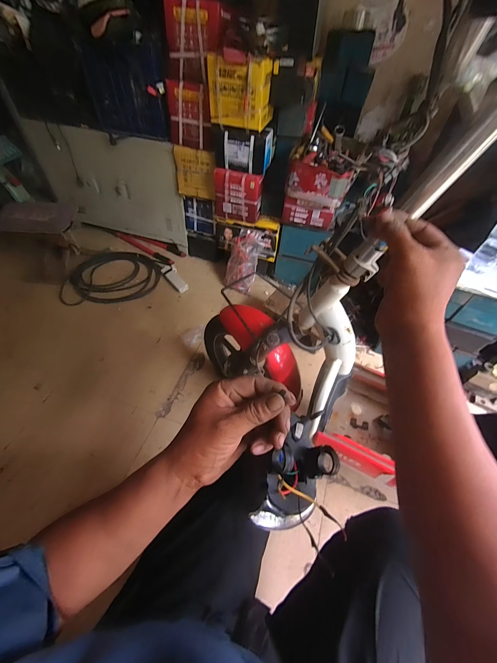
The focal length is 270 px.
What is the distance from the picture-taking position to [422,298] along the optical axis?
0.829ft

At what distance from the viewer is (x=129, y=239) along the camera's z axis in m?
1.660

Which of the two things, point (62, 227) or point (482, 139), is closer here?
point (482, 139)

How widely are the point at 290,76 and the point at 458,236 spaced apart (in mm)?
890

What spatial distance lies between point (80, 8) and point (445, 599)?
68.69 inches

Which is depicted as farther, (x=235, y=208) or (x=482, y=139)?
(x=235, y=208)

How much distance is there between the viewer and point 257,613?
408 millimetres

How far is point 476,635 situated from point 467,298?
0.914 m

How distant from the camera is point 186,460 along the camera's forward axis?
0.271 metres

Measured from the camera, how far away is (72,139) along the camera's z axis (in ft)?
4.342

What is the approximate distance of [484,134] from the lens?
277 mm

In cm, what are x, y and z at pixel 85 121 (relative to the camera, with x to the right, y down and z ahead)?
(-76.2, -98.0, 125.6)

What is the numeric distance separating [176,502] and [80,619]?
30.2 cm

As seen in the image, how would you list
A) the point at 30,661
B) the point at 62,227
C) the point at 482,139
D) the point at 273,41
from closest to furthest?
the point at 30,661 < the point at 482,139 < the point at 273,41 < the point at 62,227

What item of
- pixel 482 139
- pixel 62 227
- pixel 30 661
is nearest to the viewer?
pixel 30 661

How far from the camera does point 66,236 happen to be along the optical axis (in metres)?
1.287

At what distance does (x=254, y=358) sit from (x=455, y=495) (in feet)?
1.559

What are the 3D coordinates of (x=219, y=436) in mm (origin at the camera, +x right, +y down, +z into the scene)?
(-28, 102, 262)

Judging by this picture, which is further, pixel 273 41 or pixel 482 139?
pixel 273 41

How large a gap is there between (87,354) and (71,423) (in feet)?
0.920

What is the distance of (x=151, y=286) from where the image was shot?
54.58 inches

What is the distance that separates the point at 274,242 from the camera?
50.44 inches

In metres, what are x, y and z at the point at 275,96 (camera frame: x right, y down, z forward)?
(0.106, -0.911, 1.040)
